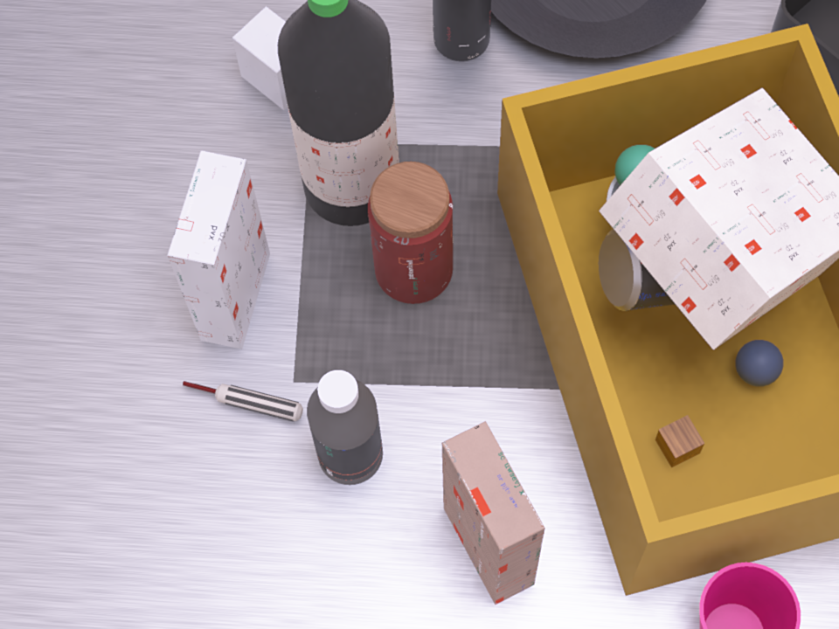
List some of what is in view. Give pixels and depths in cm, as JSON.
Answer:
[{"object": "jar", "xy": [412, 231], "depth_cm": 130.4}, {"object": "box", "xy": [731, 216], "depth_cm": 119.8}]

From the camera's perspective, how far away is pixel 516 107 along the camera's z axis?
1.317m

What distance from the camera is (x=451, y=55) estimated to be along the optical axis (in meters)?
1.521

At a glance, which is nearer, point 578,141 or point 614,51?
point 578,141

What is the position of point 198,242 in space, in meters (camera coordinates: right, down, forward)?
(-0.170, -0.056, 1.267)

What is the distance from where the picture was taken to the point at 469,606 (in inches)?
52.56

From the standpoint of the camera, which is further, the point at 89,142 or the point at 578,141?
the point at 89,142

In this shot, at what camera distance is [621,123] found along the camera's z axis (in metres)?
1.389

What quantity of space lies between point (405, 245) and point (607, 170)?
0.796 feet

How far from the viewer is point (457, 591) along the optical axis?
1340 mm

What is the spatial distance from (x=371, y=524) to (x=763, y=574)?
32.1 cm

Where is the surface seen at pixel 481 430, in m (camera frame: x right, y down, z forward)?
(0.045, 0.085, 1.205)

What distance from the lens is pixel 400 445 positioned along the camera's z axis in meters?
1.389

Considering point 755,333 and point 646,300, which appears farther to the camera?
point 755,333

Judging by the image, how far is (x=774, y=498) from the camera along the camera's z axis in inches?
46.81

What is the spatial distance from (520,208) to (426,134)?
17.2 centimetres

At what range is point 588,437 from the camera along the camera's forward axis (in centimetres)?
131.8

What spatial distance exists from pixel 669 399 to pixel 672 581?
0.158m
